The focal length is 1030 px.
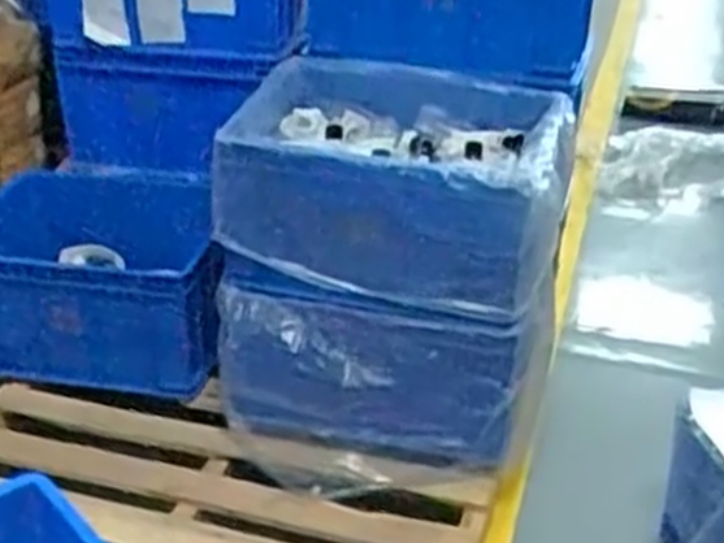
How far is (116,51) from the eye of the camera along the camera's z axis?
2.286 metres

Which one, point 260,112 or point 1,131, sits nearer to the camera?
point 260,112

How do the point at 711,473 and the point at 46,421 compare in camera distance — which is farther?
the point at 46,421

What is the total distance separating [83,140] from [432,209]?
3.427 feet

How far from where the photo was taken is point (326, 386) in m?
1.875

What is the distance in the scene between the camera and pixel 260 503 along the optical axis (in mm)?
1832

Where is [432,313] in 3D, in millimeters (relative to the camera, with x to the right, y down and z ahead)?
(121, 73, 1799)

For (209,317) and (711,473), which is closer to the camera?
(711,473)

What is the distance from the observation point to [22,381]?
215.6 centimetres

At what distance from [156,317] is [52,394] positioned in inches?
12.56

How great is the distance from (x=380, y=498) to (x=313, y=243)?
18.65 inches

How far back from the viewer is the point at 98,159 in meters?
2.396

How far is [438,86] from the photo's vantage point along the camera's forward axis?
2052mm

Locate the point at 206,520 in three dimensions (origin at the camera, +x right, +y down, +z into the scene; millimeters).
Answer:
(-275, 439, 1799)

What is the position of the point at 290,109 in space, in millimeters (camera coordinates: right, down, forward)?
(-141, -318, 2032)

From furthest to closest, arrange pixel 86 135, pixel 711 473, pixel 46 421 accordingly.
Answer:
pixel 86 135
pixel 46 421
pixel 711 473

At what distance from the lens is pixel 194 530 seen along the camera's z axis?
1.761 meters

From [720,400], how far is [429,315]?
556 millimetres

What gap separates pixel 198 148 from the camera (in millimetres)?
2308

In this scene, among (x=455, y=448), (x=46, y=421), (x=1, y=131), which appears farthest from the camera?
(x=1, y=131)

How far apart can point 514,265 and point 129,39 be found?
41.28 inches

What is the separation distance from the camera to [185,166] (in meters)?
2.307

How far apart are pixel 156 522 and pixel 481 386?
615 millimetres
